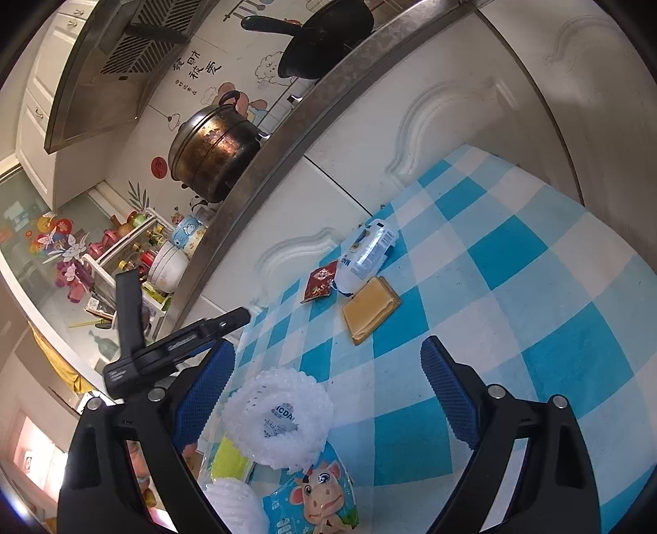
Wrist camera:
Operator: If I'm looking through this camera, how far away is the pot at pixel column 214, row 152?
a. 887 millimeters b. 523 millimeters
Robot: b.
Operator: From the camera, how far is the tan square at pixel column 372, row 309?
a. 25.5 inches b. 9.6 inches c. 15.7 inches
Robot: b.
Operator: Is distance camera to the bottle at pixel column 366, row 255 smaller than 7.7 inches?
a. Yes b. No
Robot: b.
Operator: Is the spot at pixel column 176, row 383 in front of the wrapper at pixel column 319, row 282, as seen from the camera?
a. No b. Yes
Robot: b.
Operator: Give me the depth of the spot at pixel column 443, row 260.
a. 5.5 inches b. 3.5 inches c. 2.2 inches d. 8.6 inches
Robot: d.
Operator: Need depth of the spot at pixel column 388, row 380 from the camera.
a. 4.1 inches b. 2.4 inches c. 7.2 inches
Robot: c.
